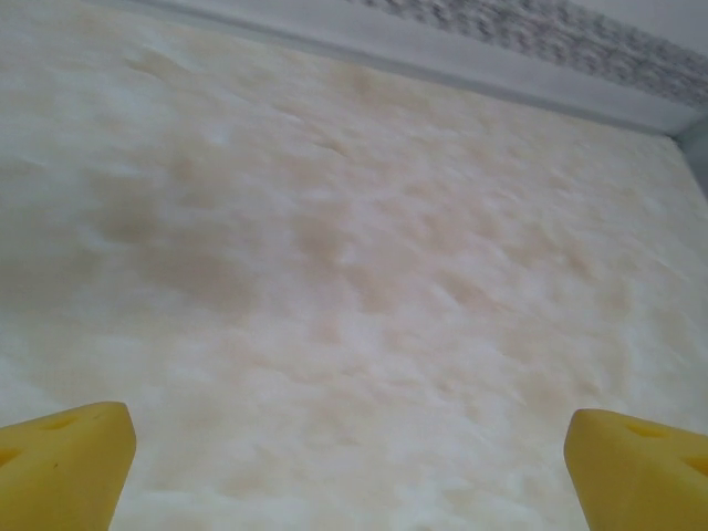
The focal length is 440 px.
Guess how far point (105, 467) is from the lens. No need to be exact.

Looks like 9 centimetres.

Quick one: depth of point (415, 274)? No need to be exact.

Its depth is about 36 centimetres.

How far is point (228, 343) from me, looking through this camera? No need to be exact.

The depth is 28 centimetres.

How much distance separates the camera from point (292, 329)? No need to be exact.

Looks like 30 centimetres.

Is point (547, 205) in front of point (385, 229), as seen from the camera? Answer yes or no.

No

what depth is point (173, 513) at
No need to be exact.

The depth is 23 centimetres.

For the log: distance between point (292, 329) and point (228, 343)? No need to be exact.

The distance is about 4 centimetres.

